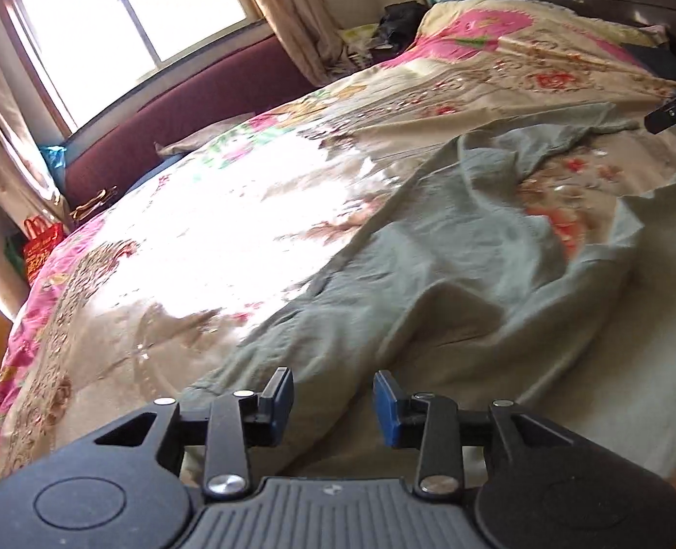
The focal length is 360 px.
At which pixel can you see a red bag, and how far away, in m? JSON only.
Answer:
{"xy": [40, 243], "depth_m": 1.634}

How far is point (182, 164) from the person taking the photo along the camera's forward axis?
3.354 feet

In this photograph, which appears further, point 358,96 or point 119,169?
point 119,169

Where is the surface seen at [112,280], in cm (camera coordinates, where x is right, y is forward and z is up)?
(-37.7, 52.1, -0.6)

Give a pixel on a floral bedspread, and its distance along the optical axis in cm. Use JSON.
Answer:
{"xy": [213, 227], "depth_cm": 54.4}

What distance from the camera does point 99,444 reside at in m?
0.063

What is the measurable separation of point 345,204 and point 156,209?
0.548 metres

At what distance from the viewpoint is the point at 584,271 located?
0.694 ft

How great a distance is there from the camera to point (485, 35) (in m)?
0.765

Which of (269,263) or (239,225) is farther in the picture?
(239,225)

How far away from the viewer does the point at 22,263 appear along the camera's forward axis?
1.662 metres

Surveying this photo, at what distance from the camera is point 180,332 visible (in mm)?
351

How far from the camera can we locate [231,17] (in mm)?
1818

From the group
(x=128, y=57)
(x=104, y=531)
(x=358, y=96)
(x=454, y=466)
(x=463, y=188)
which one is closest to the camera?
(x=104, y=531)

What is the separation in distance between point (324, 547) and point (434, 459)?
0.109ft

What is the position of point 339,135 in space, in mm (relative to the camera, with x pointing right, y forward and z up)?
(4, 628, 255)

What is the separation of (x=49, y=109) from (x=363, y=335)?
2497 millimetres

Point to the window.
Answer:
[134,20]

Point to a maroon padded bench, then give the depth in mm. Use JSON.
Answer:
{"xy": [193, 117], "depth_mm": 1799}

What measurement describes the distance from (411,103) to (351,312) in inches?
23.14

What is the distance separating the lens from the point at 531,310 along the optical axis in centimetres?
20.8
